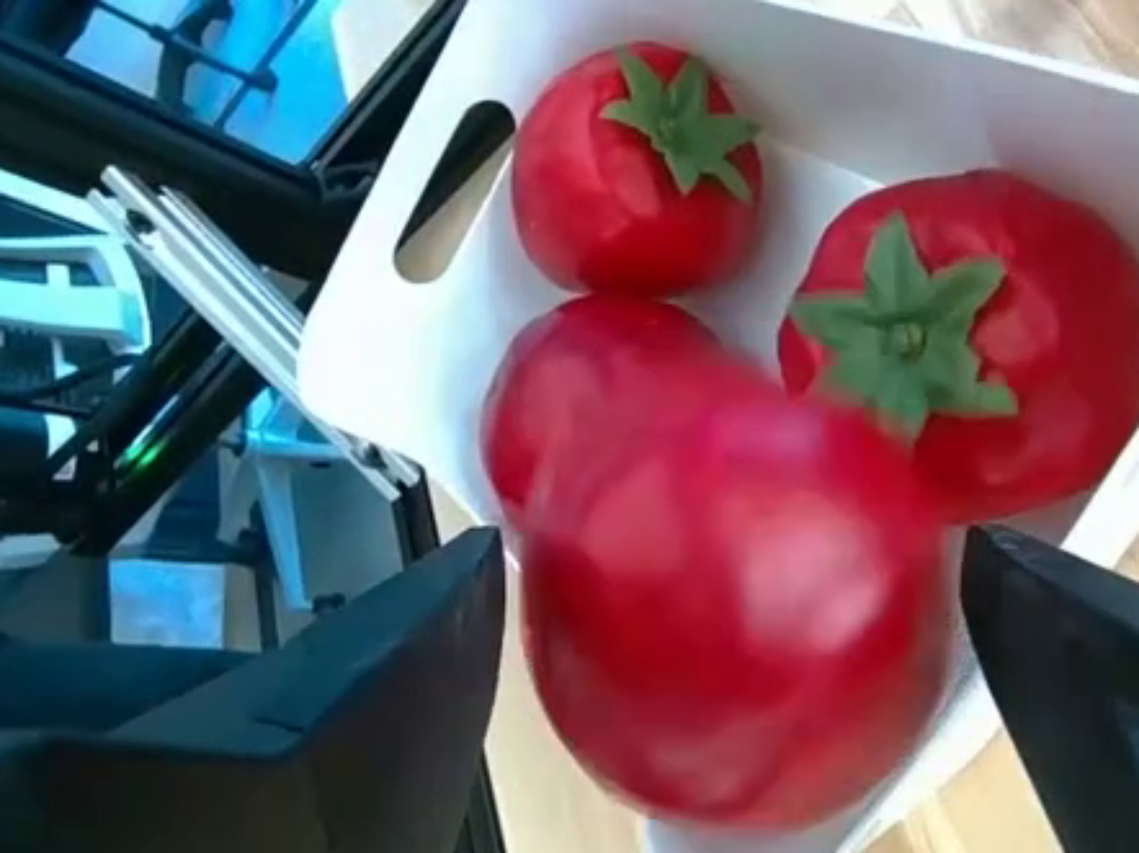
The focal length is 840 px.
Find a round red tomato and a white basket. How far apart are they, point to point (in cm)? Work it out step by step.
Round red tomato: at (637, 158), depth ~ 19.5 cm
White basket: at (1135, 148), depth ~ 11.8 cm
Offset in the image plane ~ 7.7 cm
Depth offset = 19.5 - 11.8 = 7.7 cm
Straight-line distance = sqrt(offset in the image plane**2 + depth offset**2) = sqrt(7.7**2 + 7.7**2) = 10.9 cm
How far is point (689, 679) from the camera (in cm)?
10.0
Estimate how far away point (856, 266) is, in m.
0.144
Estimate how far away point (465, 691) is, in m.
0.088
